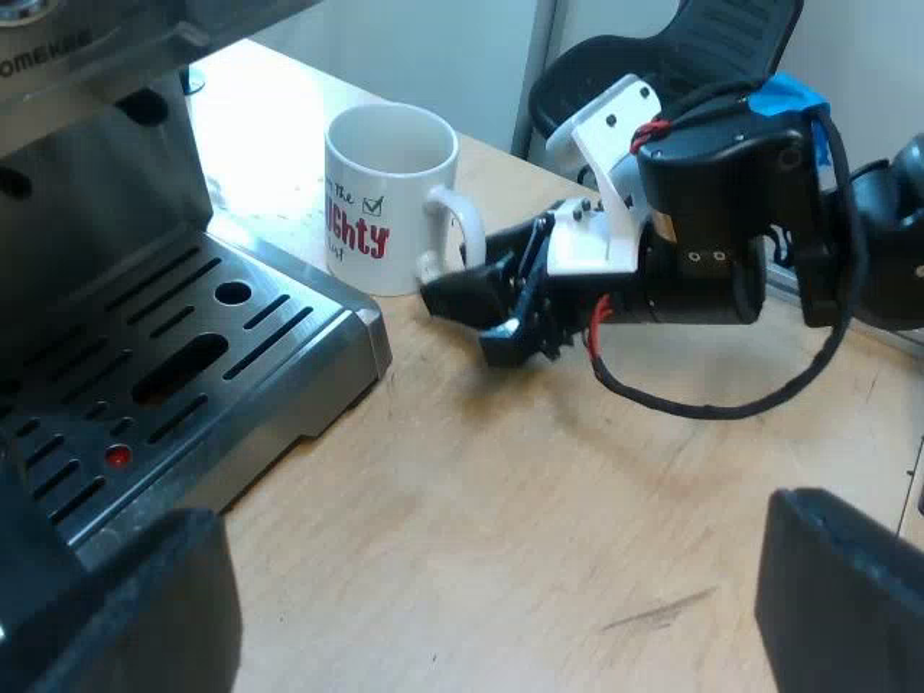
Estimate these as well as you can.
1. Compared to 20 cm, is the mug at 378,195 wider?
No.
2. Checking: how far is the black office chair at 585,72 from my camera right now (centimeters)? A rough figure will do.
131 cm.
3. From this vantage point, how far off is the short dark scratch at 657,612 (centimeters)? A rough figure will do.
43 cm or so.
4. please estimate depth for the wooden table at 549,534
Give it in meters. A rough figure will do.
About 0.45 m from the camera.
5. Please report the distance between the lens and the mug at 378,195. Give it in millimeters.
Its depth is about 507 mm.
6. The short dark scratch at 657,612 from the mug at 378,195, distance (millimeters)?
I get 274 mm.
